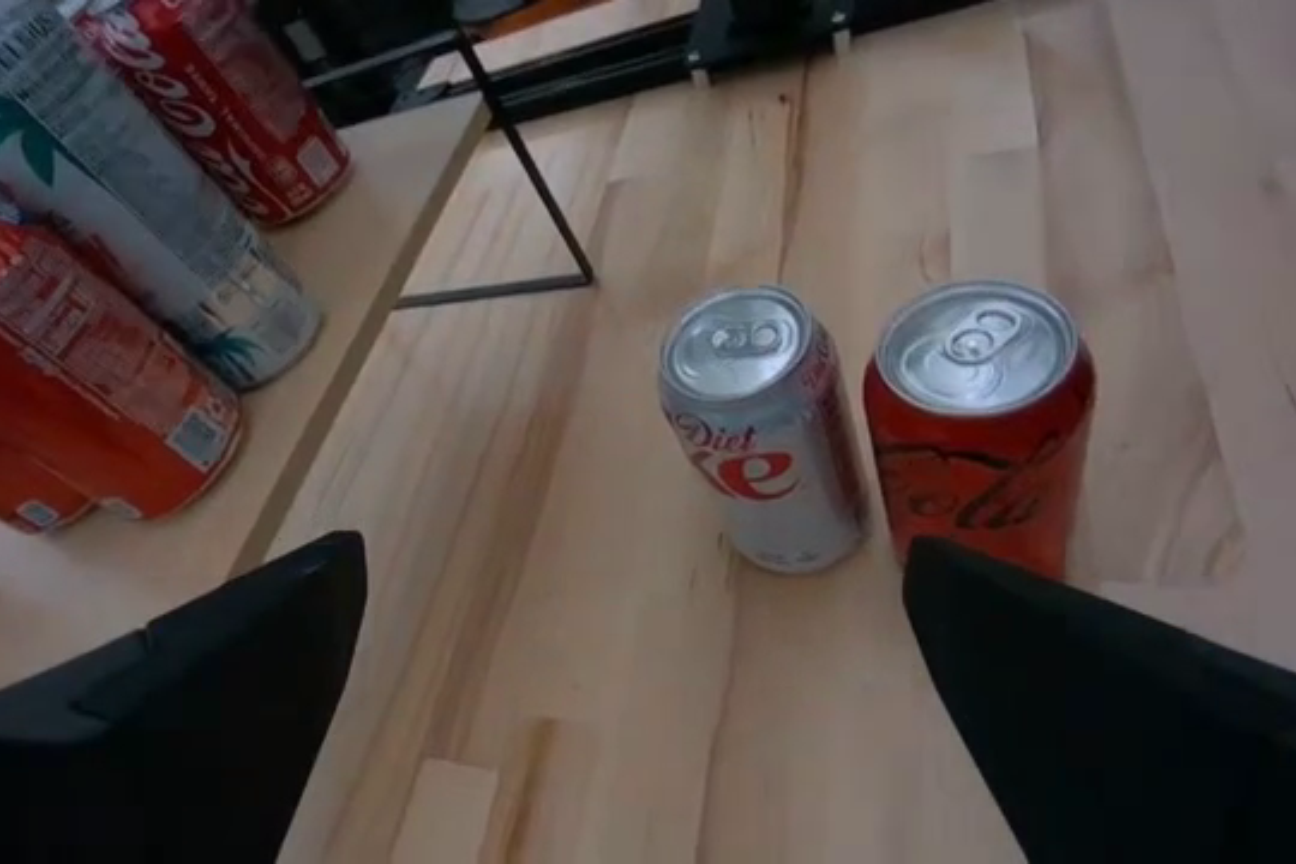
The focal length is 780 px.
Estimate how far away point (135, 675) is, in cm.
6.5
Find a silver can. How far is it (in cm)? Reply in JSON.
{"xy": [46, 123], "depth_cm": 24.1}
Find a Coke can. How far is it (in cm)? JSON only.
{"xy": [754, 397], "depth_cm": 26.0}
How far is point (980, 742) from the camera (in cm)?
9.1
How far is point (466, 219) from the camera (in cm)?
64.6
